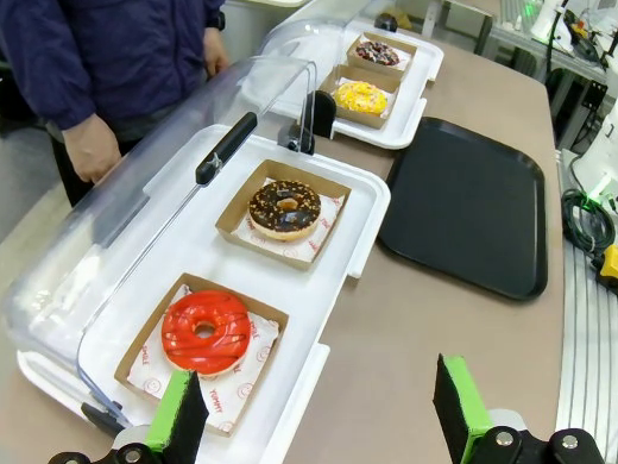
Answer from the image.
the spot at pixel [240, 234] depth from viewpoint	53.9 centimeters
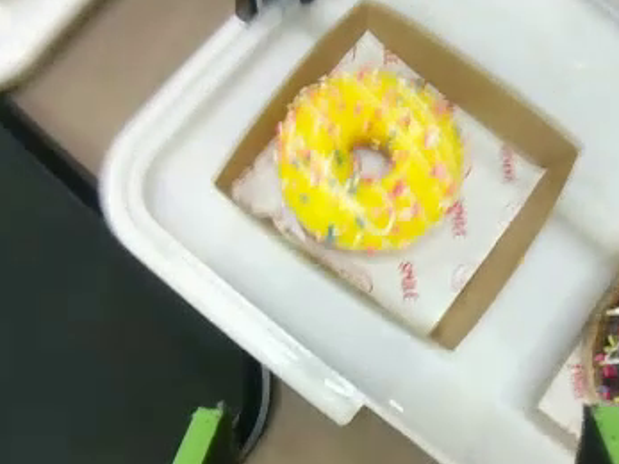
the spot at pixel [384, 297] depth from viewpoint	31.6 centimeters
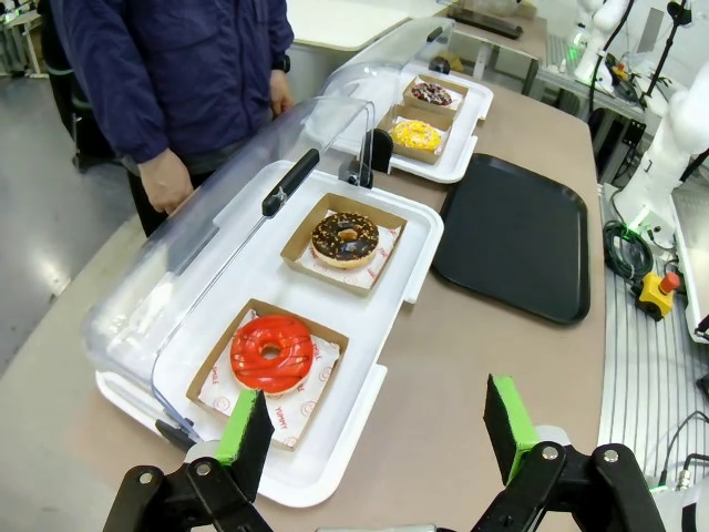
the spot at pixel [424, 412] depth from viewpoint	43.6 centimeters
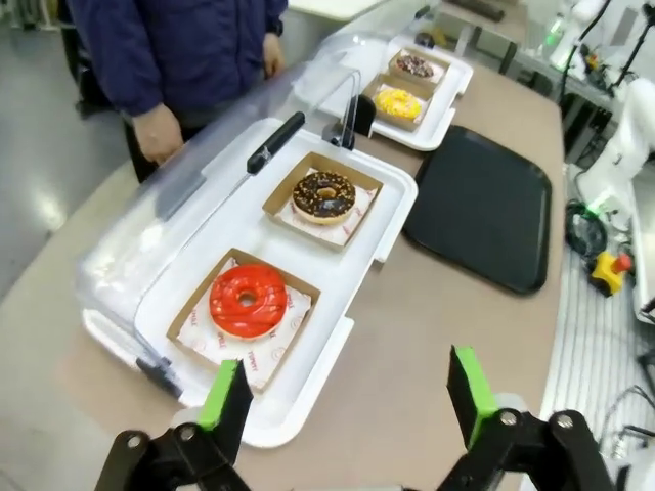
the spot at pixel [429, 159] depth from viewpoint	65.1 centimeters
